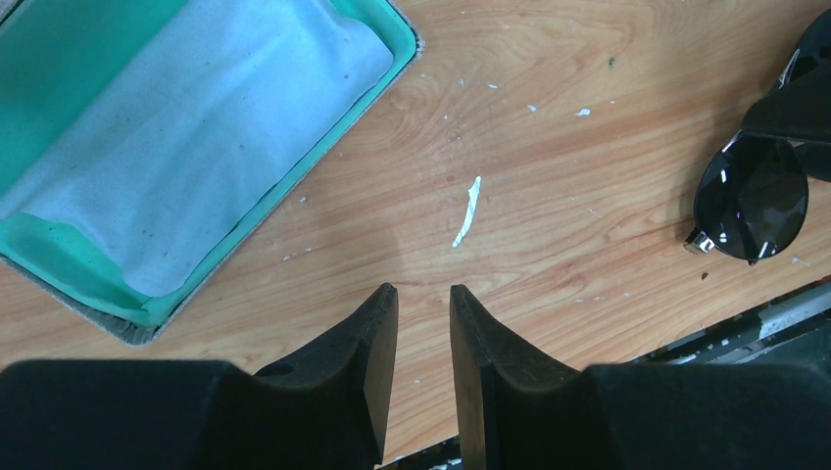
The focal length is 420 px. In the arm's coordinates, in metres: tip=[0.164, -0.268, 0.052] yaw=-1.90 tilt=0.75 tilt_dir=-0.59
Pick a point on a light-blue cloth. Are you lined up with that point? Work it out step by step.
Light-blue cloth: at (255, 69)
Where the gripper would land, going straight down: (400, 265)
Error right in the image: about -0.057 m
Error up in the image: about 0.080 m
Image right, in the arm's axes = (cos(yaw), sin(yaw)) = (cos(-1.90), sin(-1.90)) = (-0.323, -0.946)
Image up, in the arm's axes = (-sin(yaw), cos(yaw)) = (0.946, -0.323)
Move = error right * image right + error up * image up = -0.057 * (-0.323, -0.946) + 0.080 * (0.946, -0.323) = (0.094, 0.028) m
Goal = tip + move = (0.164, -0.268) + (0.094, 0.028) = (0.258, -0.240) m
Distance to move = sqrt(0.094^2 + 0.028^2) = 0.098 m
Lined up (within 0.02 m)? 0.098 >= 0.02, so no
